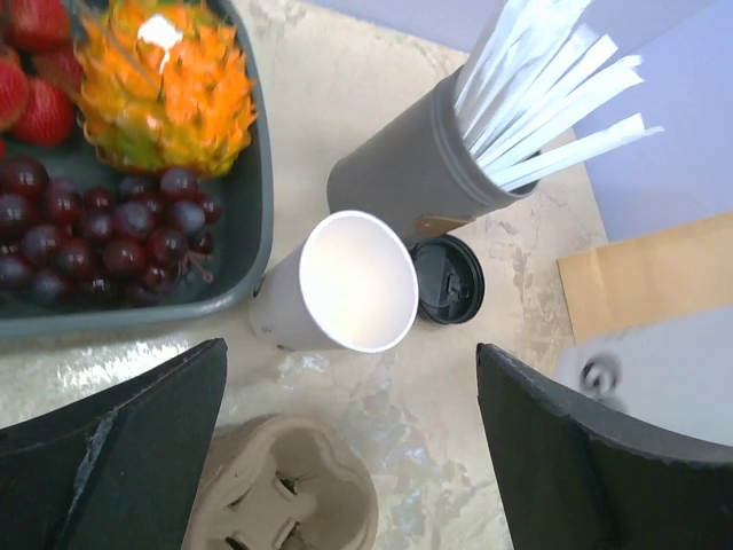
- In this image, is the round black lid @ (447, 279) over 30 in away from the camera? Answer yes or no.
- No.
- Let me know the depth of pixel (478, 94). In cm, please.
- Approximately 26.7 cm.
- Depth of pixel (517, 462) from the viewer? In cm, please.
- Approximately 10.8 cm.
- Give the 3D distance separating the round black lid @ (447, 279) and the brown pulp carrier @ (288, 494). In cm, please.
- Approximately 25.7 cm.
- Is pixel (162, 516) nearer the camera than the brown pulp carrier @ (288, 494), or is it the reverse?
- Pixel (162, 516).
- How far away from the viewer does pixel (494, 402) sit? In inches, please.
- Approximately 5.0 in.
